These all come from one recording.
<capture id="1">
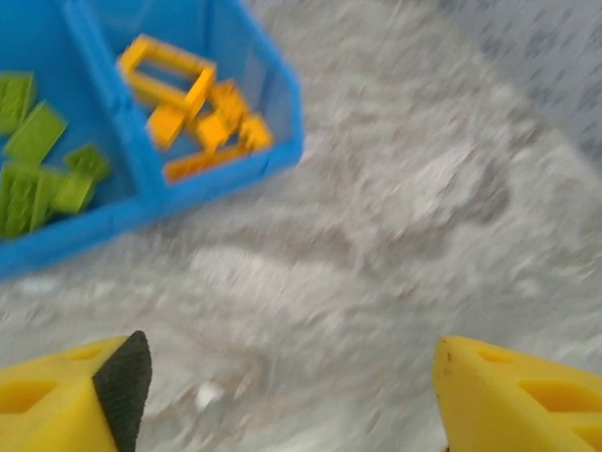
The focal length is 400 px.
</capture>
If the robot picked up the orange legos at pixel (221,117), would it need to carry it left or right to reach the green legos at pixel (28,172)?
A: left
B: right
A

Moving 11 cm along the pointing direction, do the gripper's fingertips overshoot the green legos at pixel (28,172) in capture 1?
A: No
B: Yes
A

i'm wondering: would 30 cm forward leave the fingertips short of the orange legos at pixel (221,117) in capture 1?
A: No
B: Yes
B

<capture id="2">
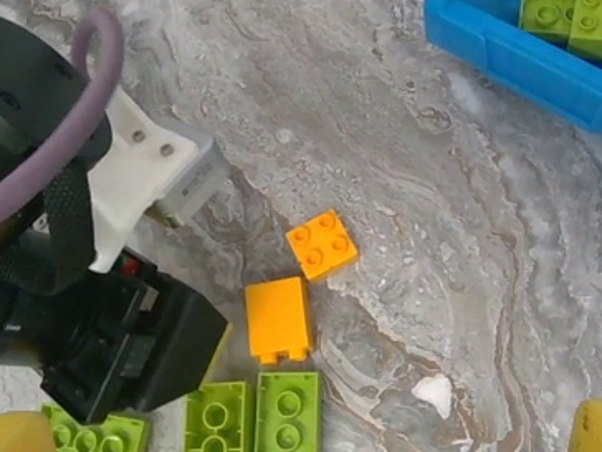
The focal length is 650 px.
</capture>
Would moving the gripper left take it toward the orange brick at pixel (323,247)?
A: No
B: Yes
A

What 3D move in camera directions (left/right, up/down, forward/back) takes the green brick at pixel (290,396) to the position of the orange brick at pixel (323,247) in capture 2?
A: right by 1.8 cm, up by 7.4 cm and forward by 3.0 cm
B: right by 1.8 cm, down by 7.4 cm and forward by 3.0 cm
A

